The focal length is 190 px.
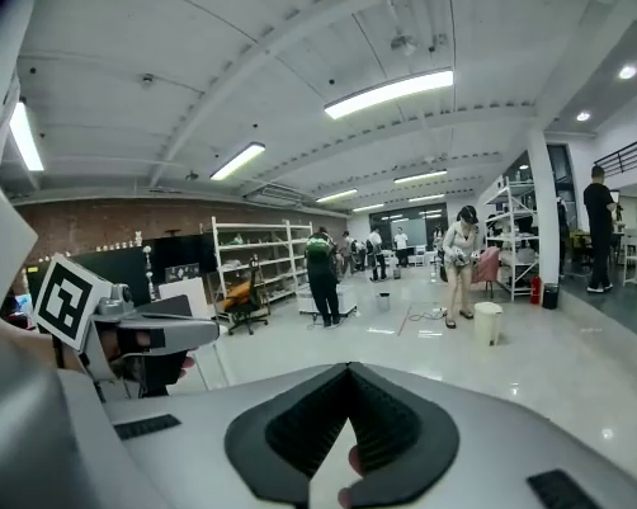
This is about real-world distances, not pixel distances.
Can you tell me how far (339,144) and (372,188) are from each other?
8.512 feet

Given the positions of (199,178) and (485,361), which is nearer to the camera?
(485,361)

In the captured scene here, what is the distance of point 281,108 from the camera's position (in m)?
2.082

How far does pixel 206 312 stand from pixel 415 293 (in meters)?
3.619

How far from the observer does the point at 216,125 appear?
2175 mm

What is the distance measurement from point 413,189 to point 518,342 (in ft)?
15.894

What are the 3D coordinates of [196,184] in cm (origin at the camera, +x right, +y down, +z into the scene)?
(-263.8, -149.8, 379.0)

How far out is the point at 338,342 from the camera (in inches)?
86.82

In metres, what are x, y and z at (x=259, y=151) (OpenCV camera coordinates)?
(-0.788, -1.328, 2.362)

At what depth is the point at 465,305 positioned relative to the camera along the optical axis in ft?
6.763

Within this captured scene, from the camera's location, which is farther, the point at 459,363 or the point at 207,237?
the point at 207,237

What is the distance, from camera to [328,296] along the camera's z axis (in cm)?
269.5

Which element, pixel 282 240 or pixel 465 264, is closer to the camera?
pixel 465 264

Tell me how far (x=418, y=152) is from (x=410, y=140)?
0.618 m

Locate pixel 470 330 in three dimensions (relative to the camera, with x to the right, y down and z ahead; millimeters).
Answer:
(1750, 882, 1708)

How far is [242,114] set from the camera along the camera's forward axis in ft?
6.885

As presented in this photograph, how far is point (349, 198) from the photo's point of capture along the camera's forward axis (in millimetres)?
5725

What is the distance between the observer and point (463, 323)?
6.298 feet

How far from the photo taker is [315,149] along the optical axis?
322.6cm

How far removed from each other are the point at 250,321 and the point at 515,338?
393.2 centimetres

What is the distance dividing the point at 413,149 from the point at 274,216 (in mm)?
3898

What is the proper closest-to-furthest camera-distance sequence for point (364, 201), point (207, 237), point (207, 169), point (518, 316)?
point (518, 316), point (207, 169), point (207, 237), point (364, 201)

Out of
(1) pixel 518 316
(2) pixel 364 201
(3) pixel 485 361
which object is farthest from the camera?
(2) pixel 364 201
